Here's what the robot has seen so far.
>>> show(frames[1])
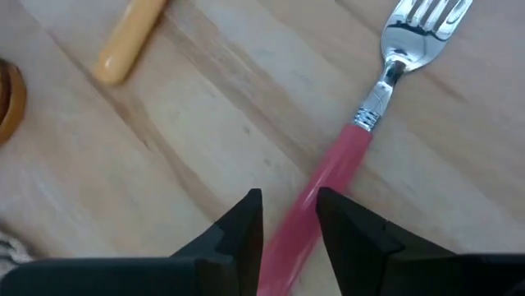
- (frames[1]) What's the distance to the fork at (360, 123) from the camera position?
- about 11.0 cm
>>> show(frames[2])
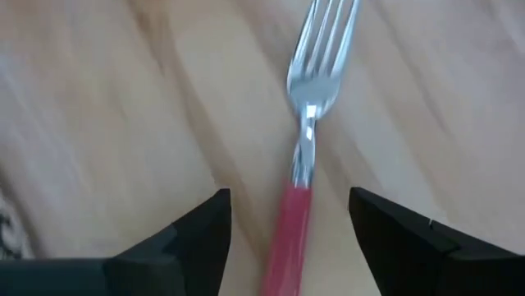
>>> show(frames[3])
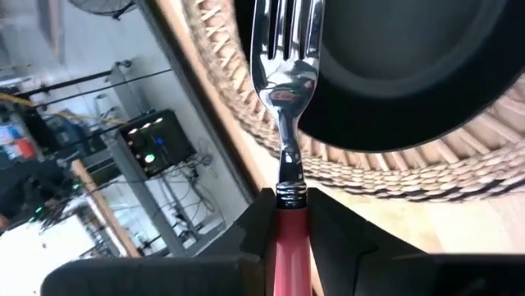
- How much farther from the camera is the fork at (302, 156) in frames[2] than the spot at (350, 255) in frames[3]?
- 6.2 cm
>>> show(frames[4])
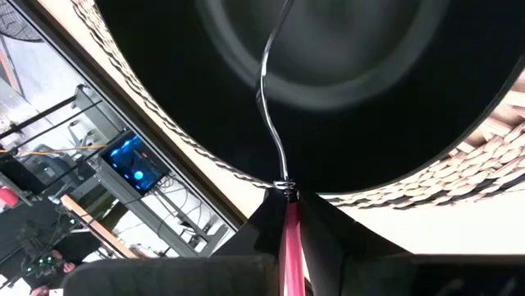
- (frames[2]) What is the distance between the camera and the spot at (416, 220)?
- about 7.5 cm
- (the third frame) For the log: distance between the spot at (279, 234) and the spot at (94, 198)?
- about 238.5 cm
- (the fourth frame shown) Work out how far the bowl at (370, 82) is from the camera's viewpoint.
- about 13.0 cm
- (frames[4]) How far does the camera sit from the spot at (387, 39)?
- about 11.9 cm
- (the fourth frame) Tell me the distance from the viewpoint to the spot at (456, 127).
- about 8.4 cm
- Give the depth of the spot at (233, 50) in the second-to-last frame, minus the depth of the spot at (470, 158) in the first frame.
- 17.5 cm
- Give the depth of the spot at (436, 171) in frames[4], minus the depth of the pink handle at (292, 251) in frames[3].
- 5.7 cm
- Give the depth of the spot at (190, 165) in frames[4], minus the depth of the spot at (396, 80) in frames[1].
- 21.6 cm
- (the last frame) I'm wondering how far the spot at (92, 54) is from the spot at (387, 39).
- about 31.0 cm
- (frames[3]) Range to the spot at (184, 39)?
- about 33.8 cm
